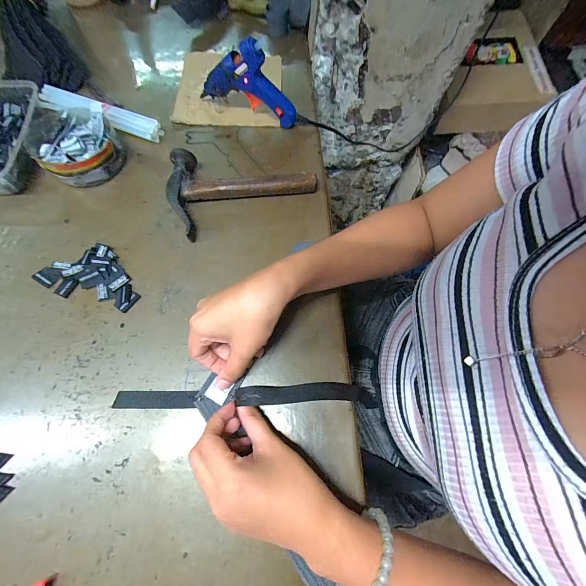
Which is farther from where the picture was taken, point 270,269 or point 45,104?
point 45,104

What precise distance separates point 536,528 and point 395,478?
0.252 m

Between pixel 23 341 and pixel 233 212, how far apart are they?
0.266m

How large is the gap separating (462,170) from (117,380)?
40.7cm

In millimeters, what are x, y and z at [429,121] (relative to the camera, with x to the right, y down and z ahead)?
(236, -296, 483)

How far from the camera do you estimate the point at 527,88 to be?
1.814ft

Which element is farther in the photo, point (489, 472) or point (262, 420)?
point (262, 420)

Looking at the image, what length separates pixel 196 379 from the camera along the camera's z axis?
281mm

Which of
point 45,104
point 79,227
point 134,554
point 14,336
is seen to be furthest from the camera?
point 45,104

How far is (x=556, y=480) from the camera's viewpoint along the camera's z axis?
137mm

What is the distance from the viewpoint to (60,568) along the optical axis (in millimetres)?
228

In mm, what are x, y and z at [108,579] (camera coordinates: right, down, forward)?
(-150, 233, 227)

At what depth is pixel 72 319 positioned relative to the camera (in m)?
0.303

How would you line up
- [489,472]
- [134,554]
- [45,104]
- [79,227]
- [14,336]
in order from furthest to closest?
1. [45,104]
2. [79,227]
3. [14,336]
4. [134,554]
5. [489,472]

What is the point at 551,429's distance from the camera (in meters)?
0.142

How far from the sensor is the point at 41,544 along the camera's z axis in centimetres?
23.3

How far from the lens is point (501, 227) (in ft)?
0.634

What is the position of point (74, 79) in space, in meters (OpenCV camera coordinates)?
(-0.332, -0.324, 0.425)

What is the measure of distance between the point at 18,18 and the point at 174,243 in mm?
435

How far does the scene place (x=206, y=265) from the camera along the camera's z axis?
0.332 metres

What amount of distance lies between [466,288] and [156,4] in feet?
2.359

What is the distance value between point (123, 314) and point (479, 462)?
0.338 meters

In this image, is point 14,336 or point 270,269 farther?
point 14,336
